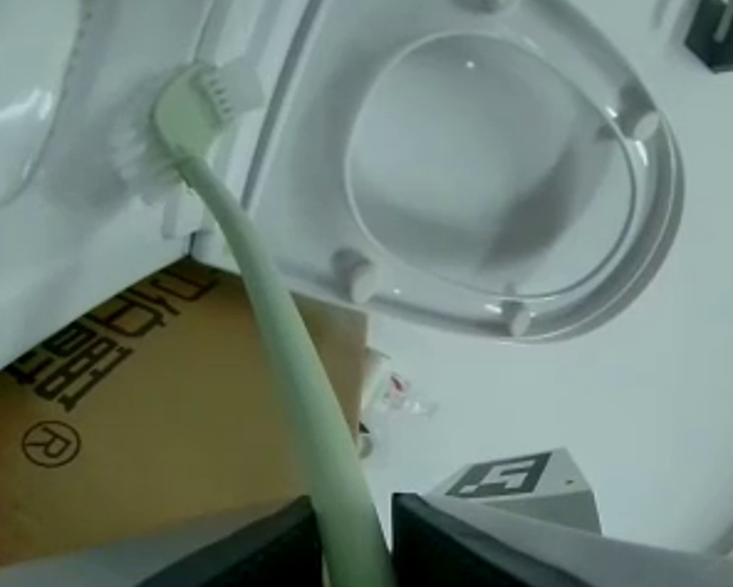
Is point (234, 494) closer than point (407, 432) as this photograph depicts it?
Yes

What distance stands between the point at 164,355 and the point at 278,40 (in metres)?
0.28

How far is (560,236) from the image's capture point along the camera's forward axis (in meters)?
0.45

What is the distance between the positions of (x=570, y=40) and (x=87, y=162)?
43.3 cm

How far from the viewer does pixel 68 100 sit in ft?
0.80

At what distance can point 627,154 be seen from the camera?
0.34 m

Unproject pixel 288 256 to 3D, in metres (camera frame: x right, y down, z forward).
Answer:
(-0.083, -0.040, 0.391)

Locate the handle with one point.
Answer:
(288,352)

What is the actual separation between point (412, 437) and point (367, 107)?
61.6 centimetres

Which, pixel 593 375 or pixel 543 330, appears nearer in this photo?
pixel 543 330

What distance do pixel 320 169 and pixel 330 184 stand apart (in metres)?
0.02

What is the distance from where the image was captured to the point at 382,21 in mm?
288

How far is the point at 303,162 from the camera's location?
346mm

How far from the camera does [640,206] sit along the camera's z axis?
36.8 centimetres

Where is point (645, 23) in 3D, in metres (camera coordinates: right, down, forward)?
(0.564, -0.554, 0.573)

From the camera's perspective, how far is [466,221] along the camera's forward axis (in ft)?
1.42

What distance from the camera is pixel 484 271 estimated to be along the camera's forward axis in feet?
1.52
